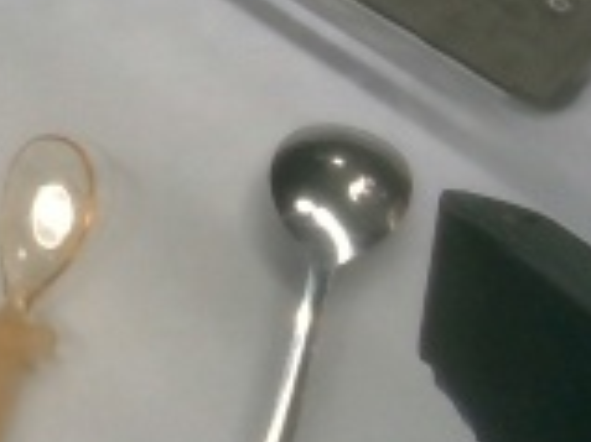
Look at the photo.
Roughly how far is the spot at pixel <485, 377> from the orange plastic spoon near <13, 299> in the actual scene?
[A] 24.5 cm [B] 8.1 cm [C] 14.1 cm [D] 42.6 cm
[C]
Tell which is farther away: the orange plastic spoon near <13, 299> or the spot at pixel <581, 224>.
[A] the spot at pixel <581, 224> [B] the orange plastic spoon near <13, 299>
[A]
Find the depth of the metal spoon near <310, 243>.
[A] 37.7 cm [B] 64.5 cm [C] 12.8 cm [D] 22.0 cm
[D]
